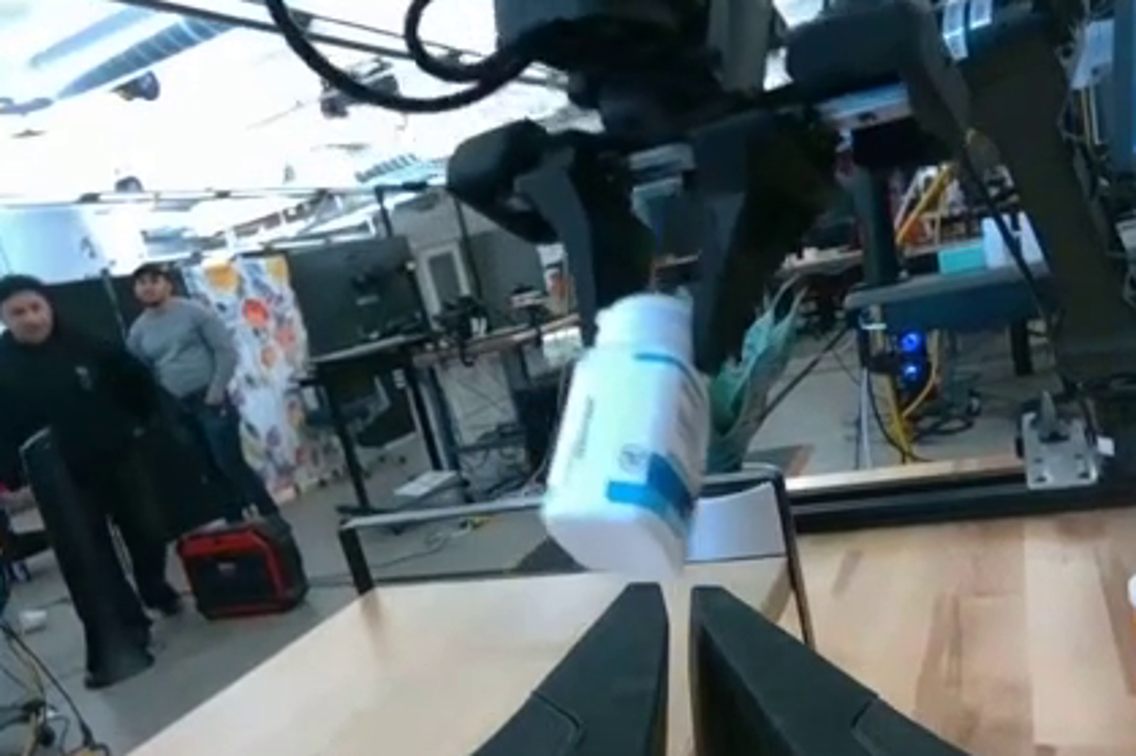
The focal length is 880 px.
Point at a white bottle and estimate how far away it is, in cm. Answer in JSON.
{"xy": [634, 420], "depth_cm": 24.8}
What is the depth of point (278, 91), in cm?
436.7
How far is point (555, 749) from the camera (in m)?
0.065
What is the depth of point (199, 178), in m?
4.310
